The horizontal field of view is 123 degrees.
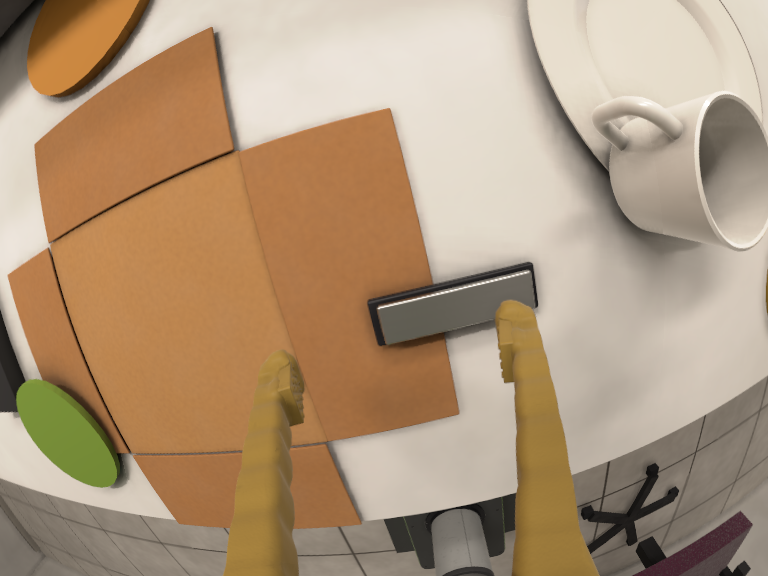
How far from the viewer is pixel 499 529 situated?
3.245 feet

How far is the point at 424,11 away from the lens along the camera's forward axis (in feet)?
0.668

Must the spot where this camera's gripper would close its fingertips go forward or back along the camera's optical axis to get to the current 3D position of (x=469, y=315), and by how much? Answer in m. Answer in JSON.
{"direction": "forward", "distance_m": 0.064}

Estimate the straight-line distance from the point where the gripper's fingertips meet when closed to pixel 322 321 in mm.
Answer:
95

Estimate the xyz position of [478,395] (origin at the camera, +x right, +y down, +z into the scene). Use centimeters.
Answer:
(7.5, 8.5, 26.8)

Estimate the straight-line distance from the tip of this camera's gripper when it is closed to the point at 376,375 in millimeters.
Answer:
97

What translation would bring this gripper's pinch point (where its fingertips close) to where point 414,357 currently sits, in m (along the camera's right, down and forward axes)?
(0.016, 0.021, 0.087)

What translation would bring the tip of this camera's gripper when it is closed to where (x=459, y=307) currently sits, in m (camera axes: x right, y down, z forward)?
(0.044, -0.017, 0.062)

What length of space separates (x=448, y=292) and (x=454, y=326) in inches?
0.94

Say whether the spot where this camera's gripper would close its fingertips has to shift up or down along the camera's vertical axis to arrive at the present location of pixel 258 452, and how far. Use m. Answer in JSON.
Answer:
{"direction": "down", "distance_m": 0.019}

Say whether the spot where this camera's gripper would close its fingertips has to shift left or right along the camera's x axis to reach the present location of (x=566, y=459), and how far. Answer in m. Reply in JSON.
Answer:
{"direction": "right", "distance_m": 0.034}

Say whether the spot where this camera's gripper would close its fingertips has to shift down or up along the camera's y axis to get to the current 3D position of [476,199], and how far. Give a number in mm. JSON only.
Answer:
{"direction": "up", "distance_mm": 90}

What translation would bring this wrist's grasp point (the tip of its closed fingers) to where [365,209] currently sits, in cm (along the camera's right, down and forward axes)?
(-1.8, -8.2, 6.4)

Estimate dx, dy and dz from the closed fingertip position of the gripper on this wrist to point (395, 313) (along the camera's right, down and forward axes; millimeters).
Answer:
(1, -13, 63)

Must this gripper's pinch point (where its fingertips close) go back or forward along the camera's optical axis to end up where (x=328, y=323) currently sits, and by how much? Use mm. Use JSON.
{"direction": "forward", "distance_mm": 81}

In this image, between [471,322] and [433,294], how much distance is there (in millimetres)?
33

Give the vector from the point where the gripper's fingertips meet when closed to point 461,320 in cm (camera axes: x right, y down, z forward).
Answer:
(4.6, -0.8, 6.4)

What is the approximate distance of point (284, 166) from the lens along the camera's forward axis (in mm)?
227

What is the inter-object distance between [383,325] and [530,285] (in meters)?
0.104

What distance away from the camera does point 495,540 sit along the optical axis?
1.003 meters
